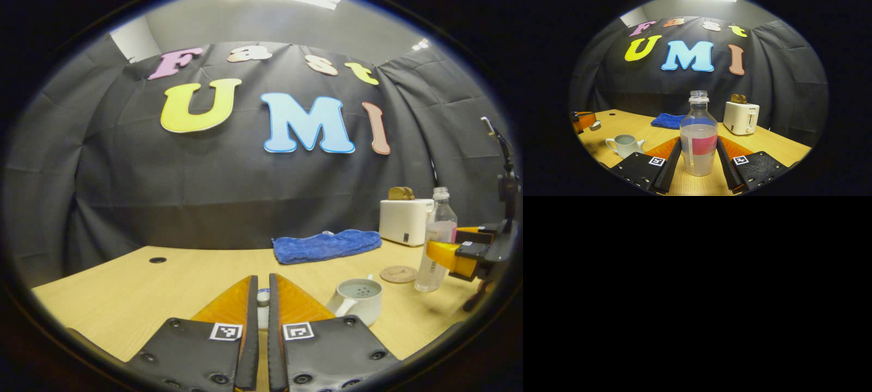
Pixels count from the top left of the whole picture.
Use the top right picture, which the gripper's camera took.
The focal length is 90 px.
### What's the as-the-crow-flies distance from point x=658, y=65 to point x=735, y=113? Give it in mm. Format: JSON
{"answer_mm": 588}

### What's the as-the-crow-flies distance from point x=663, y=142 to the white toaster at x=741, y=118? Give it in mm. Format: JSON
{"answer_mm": 325}

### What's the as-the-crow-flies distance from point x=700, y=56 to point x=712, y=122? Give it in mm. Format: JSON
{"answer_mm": 564}

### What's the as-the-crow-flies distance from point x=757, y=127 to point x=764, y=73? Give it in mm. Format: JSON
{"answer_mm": 515}

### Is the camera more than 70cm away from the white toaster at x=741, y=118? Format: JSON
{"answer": false}

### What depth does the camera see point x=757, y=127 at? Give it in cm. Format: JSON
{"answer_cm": 42.9}

